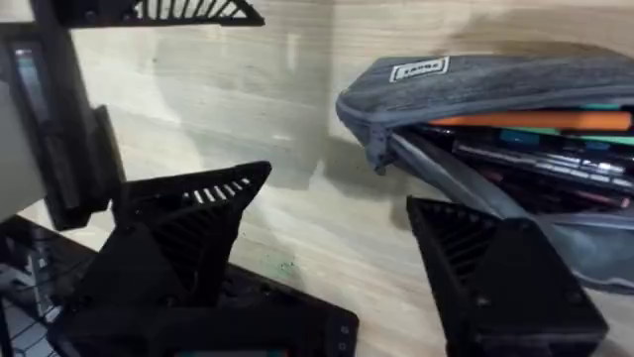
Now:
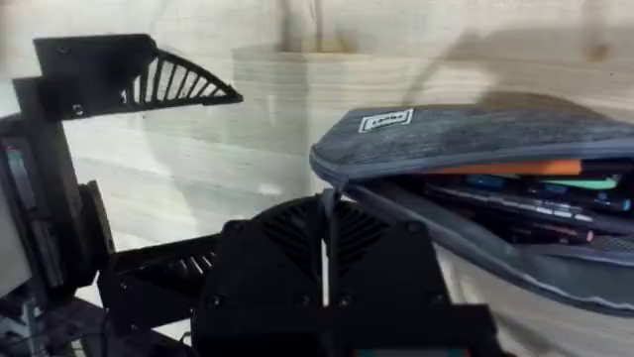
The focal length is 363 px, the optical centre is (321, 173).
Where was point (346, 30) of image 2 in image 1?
out of view
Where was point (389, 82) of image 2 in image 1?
[422, 29]
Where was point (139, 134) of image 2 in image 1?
[149, 79]
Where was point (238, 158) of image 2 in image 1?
[253, 107]
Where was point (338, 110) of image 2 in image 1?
[363, 58]
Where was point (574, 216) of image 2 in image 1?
[611, 181]
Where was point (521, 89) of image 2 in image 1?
[569, 40]
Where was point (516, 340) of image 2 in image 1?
hidden
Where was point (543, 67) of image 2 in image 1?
[597, 16]
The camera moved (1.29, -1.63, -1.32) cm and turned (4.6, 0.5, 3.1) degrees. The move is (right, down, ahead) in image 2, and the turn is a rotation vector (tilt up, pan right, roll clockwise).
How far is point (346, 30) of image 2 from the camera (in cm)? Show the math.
In image 1: out of view, so can't triangulate
Estimated depth: about 29.7 cm
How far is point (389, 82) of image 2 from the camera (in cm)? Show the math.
In image 1: (422, 29)
Lens distortion: small
Without the rotation = (422, 29) rotated by (-4.6, -0.5, -3.1) degrees = (409, 57)
Disparity in y = 57 - 82 = -25 px
Pixels from centre = 57 - 173 = -116 px
Depth = (focal length * move down - pixels from centre * move ahead) / disparity = (363 * (-1.63) - (-116) * (-1.32)) / (-25) = (-591.69 - 153.12) / (-25) = -744.81 / (-25) = 29.8 cm
